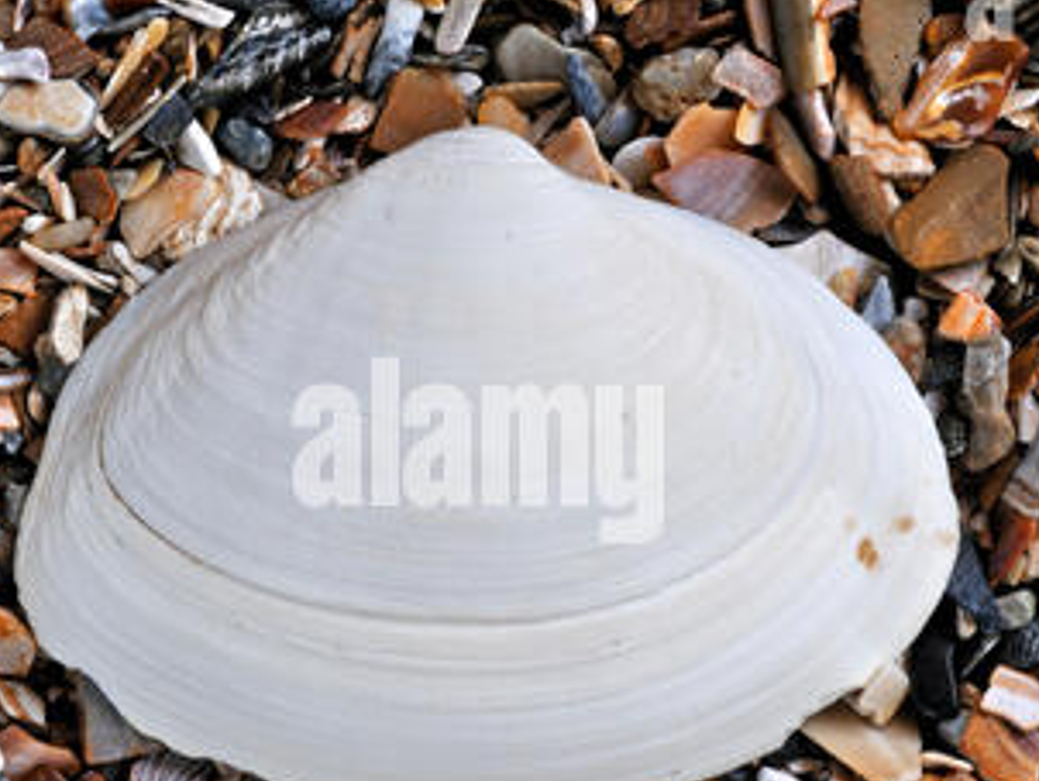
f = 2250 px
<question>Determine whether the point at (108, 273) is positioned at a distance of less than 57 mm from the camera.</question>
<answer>No</answer>
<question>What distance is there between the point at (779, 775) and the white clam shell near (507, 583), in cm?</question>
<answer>About 1.9 cm</answer>
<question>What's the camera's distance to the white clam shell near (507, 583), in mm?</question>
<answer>About 117 mm</answer>
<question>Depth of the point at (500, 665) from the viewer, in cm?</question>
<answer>About 11.7 cm</answer>
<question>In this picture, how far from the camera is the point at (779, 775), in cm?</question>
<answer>About 12.2 cm</answer>
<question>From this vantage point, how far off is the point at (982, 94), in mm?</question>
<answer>About 134 mm</answer>
